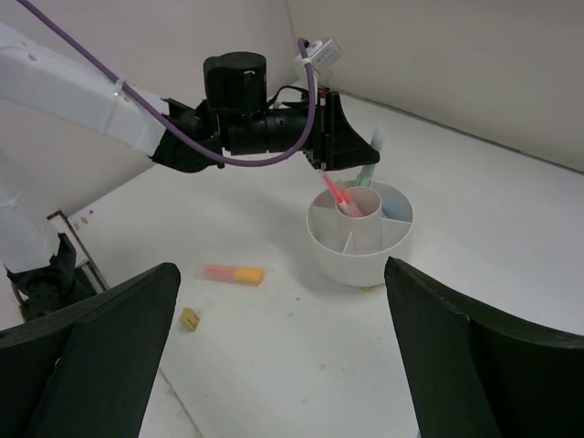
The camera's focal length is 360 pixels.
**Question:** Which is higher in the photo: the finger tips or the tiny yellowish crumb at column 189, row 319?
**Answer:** the finger tips

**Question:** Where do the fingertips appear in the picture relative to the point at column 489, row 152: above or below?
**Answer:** below

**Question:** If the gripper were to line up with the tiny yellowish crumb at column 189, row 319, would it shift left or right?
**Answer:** left

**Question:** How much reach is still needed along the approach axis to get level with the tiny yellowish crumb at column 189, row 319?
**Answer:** 142 millimeters

